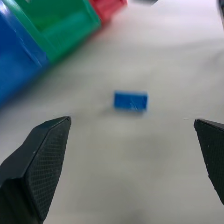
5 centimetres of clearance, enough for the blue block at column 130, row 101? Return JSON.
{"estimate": true}

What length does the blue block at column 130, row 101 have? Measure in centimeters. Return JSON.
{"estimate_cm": 3.3}

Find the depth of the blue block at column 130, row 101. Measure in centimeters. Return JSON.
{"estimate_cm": 18.2}

